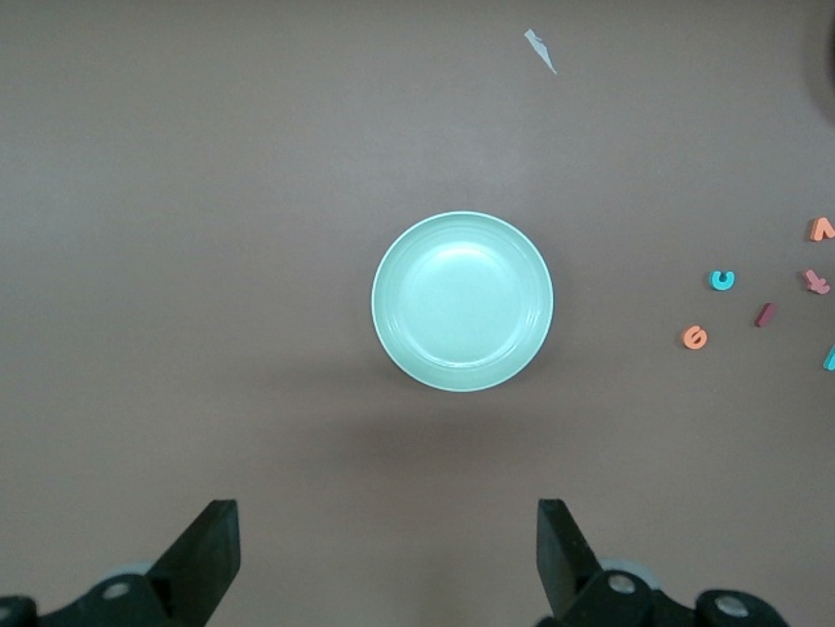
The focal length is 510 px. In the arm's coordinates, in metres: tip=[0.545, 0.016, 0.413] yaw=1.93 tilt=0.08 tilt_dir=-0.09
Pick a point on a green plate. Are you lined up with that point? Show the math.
Green plate: pixel (462, 294)
Where the gripper would land: (425, 315)
Offset right in the picture: about 0.042 m
Offset up in the picture: about 0.023 m
Picture right, in the arm's axes = (cos(yaw), sin(yaw)) = (cos(1.93), sin(1.93)) = (-0.352, 0.936)
Picture up, in the arm's axes = (-sin(yaw), cos(yaw)) = (-0.936, -0.352)
Move = offset right * picture right + offset up * picture up = 0.042 * (-0.352, 0.936) + 0.023 * (-0.936, -0.352) = (-0.036, 0.031) m
Goal = tip + move = (0.545, 0.016) + (-0.036, 0.031) = (0.509, 0.047) m
Length of the move = sqrt((-0.036)^2 + 0.031^2) = 0.048 m
Lined up (within 0.02 m)? 0.048 >= 0.02, so no
